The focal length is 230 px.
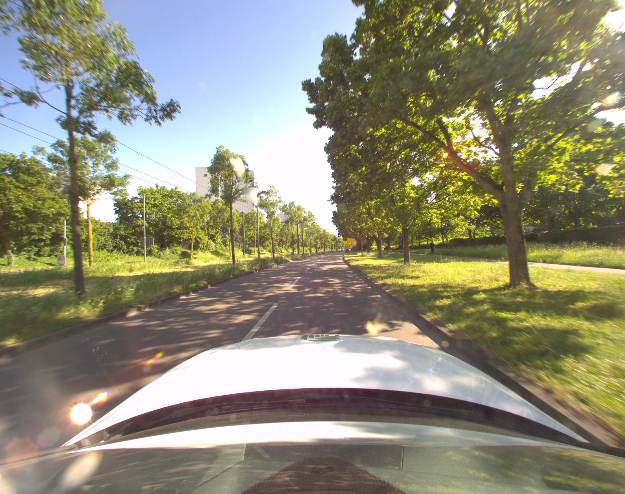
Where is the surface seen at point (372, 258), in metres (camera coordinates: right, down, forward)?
(6.07, 1.40, 25.38)

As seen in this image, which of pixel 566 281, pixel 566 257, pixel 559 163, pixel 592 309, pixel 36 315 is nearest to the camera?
pixel 36 315

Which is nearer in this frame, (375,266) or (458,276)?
(458,276)

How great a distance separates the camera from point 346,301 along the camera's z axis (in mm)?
6613

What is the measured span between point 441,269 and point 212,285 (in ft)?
35.5

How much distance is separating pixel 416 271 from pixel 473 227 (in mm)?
8917

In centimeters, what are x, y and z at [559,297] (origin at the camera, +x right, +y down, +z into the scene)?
(566, 119, 546)

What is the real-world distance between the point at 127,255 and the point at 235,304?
39249mm

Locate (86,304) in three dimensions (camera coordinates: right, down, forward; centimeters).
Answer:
(-501, 127, 509)

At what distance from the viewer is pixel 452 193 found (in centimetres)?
1119

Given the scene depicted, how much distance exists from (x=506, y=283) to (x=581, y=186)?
5352 millimetres

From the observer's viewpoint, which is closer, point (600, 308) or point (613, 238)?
point (600, 308)

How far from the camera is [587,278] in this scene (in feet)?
26.1

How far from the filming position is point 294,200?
116 ft

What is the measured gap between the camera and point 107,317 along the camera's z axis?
16.4 ft

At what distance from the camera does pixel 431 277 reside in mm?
9598

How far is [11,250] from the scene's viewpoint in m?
21.7

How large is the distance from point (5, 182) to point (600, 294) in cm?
3492

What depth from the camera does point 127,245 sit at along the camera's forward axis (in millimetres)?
35731

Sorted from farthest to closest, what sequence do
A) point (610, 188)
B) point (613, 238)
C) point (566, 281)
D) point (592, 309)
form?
1. point (613, 238)
2. point (610, 188)
3. point (566, 281)
4. point (592, 309)

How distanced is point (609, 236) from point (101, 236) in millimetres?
58163

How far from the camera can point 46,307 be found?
432cm

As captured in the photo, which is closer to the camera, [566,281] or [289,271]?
[566,281]
